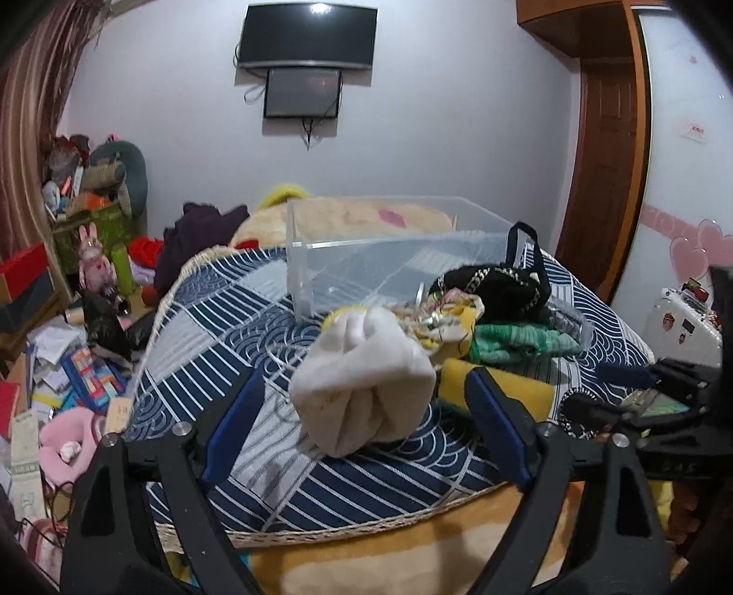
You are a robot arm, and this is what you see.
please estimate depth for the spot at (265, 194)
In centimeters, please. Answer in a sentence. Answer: The estimated depth of the spot at (265, 194) from the camera is 148.4 centimeters.
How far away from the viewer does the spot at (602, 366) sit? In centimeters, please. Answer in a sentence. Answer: From where the picture was taken, the spot at (602, 366) is about 17.4 centimeters away.
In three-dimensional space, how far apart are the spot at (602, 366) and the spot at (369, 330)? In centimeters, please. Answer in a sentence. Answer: A straight line from the spot at (602, 366) to the spot at (369, 330) would be 20.6 centimeters long.
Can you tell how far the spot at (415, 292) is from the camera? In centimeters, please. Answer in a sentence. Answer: The z-distance from the camera to the spot at (415, 292) is 27.9 centimeters.
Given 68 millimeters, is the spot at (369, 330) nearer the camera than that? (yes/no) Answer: no
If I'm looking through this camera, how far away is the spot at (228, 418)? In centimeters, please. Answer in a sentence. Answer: The camera sees the spot at (228, 418) at a depth of 7.5 centimeters.
